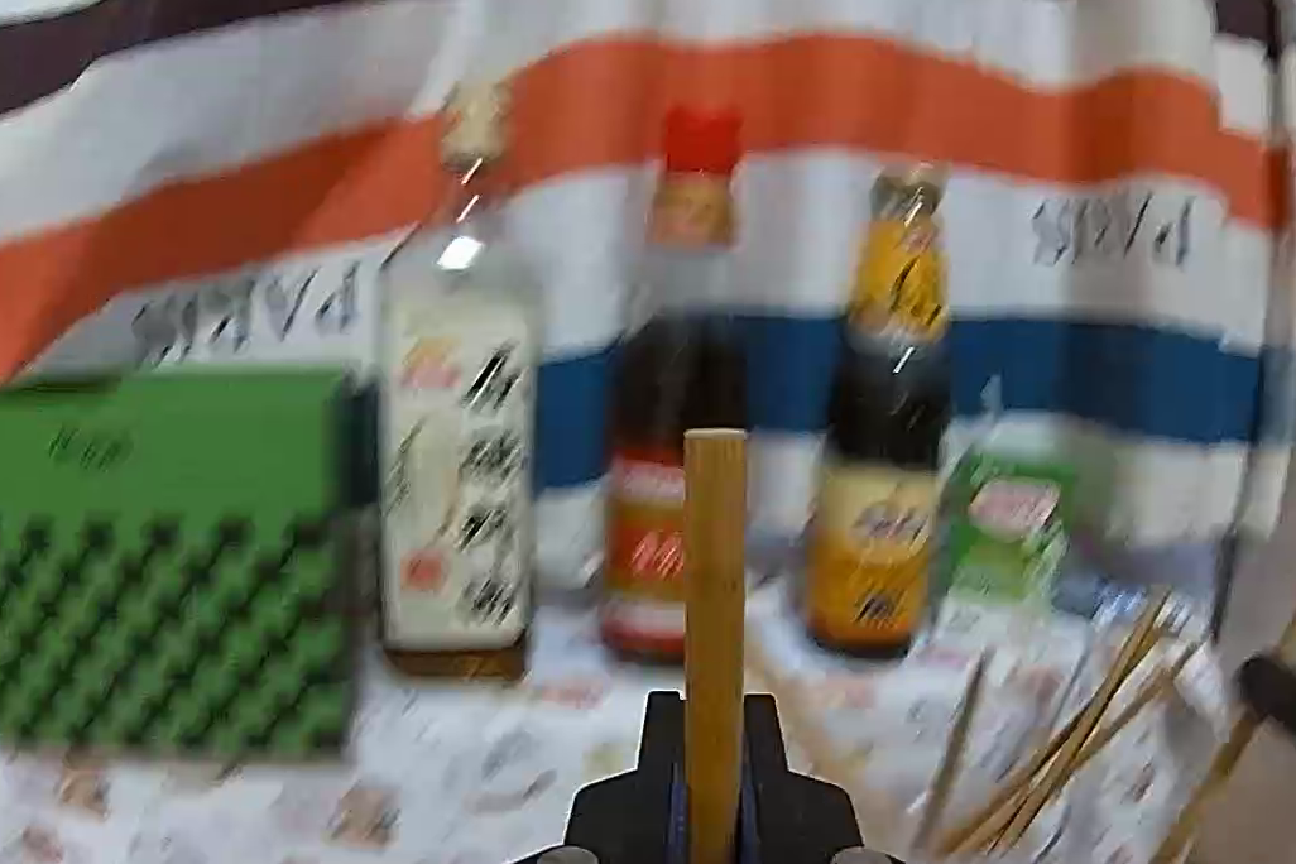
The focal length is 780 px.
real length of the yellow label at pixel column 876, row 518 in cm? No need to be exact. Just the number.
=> 9
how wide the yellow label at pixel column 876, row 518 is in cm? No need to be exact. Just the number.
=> 6
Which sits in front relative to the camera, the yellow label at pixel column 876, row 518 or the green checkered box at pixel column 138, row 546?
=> green checkered box
